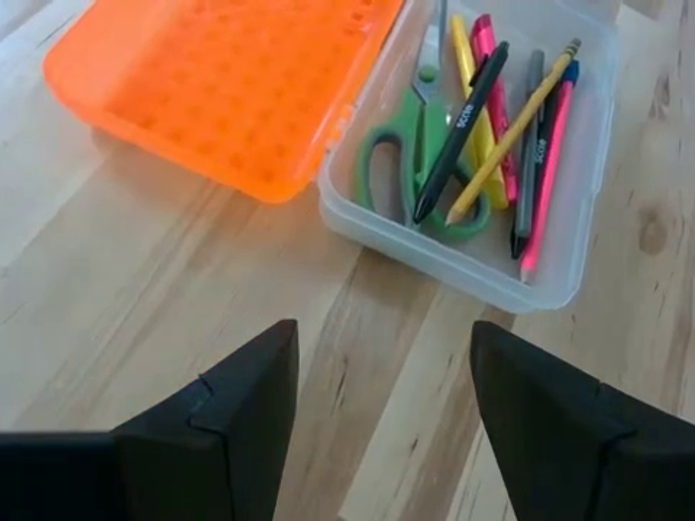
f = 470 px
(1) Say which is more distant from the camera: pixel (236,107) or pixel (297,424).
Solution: Pixel (236,107).
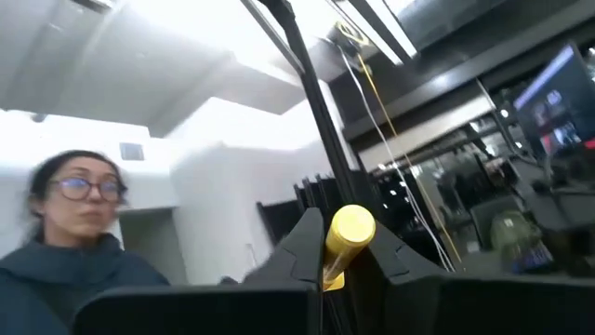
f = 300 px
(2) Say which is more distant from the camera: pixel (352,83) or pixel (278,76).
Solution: Pixel (352,83).
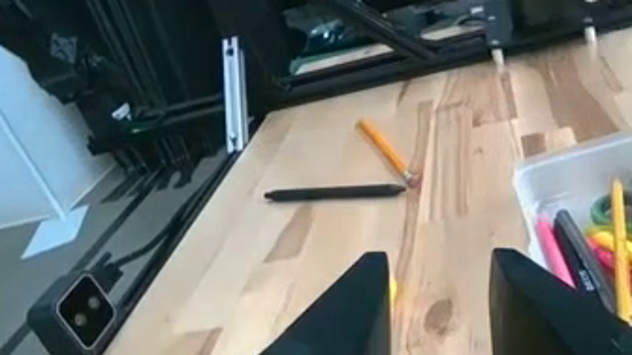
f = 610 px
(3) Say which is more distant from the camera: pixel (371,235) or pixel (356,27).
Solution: Pixel (356,27).
